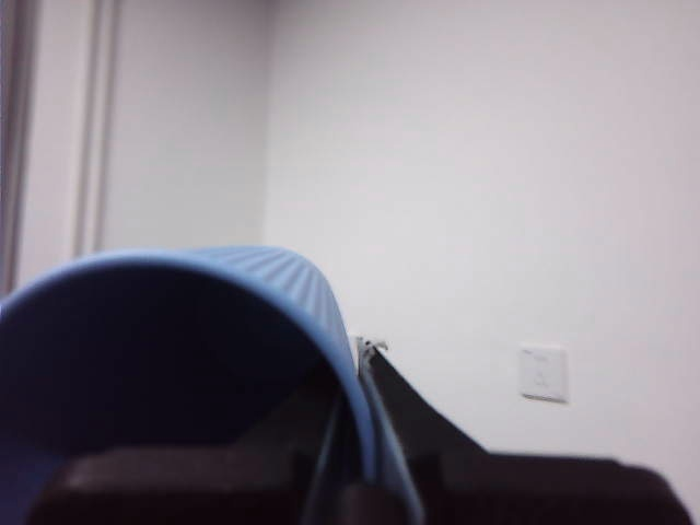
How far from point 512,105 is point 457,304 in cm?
42.3

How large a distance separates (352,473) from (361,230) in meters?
1.156

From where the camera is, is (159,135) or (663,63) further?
(159,135)

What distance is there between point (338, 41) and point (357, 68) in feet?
0.405

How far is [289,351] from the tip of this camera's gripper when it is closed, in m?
0.067

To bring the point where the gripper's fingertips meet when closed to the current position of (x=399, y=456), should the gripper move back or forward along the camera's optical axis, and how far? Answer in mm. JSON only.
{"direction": "back", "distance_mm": 55}

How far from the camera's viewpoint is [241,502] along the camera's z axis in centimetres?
5.3

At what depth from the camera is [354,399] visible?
94 mm

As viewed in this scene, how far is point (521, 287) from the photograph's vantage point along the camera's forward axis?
3.128 feet

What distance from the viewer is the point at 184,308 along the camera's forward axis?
17.3 cm

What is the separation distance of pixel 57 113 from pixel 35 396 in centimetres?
134.2

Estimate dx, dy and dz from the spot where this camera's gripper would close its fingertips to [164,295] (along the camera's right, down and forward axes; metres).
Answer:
(-0.062, -0.015, 0.025)

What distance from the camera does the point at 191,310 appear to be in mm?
178

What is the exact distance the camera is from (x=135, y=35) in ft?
4.229

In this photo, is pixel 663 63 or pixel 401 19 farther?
pixel 401 19

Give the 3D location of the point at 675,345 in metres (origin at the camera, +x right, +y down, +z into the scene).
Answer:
(0.488, 0.130, 0.764)

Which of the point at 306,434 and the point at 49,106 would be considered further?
the point at 49,106

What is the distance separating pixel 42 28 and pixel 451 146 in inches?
41.09

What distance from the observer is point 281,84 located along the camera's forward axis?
1529 mm

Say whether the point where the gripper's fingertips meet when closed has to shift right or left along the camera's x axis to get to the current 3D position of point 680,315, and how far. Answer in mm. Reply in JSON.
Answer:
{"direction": "right", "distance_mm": 496}

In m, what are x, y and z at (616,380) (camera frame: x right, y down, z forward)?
(0.425, 0.197, 0.819)

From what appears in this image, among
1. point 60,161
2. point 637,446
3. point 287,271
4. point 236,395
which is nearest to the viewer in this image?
point 287,271

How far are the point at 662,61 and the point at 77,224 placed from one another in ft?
4.157

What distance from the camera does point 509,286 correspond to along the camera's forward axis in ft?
3.189

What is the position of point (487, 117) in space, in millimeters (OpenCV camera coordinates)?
(270, -302, 1039)

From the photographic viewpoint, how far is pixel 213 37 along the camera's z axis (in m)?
1.437

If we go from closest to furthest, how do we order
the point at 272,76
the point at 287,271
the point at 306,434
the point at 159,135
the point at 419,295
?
1. the point at 306,434
2. the point at 287,271
3. the point at 419,295
4. the point at 159,135
5. the point at 272,76
